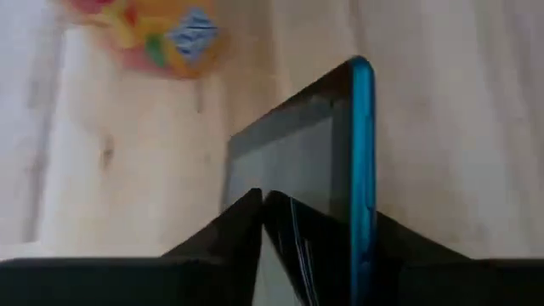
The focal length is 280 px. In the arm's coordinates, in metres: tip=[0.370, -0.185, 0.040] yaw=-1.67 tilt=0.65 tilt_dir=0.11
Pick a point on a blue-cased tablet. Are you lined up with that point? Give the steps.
Blue-cased tablet: pixel (336, 161)
Spot straight below the gripper: (299, 203)
Error right in the picture ≈ 0.013 m
Error up in the picture ≈ 0.005 m
Picture right, in the arm's axes = (cos(yaw), sin(yaw)) = (cos(-1.67), sin(-1.67)) = (-0.099, -0.995)
Picture up, in the arm's axes = (-sin(yaw), cos(yaw)) = (0.995, -0.099)
Move = error right × picture right + error up × picture up = 0.013 × (-0.099, -0.995) + 0.005 × (0.995, -0.099) = (0.004, -0.013) m
New position = tip + move = (0.370, -0.185) + (0.004, -0.013) = (0.374, -0.198) m
Length of the move = √(0.004² + (-0.013)²) = 0.014 m
Lined up (within 0.02 m)? 0.014 < 0.02, so yes
